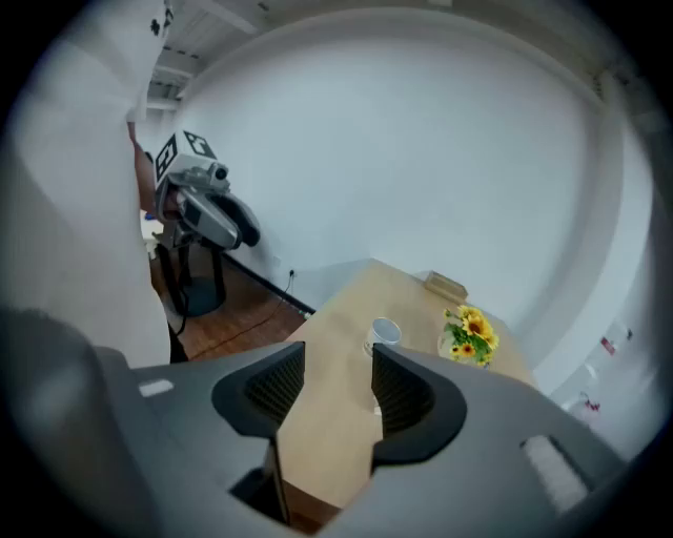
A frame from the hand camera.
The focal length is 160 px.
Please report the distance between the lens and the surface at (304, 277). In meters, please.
1.346 meters
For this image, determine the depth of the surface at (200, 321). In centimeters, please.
101.8 centimeters
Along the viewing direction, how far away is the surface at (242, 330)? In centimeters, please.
111.2 centimeters
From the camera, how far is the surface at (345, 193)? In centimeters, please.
95.8 centimeters
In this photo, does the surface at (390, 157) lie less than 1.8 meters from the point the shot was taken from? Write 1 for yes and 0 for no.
1
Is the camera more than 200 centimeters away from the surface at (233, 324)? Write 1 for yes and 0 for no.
0
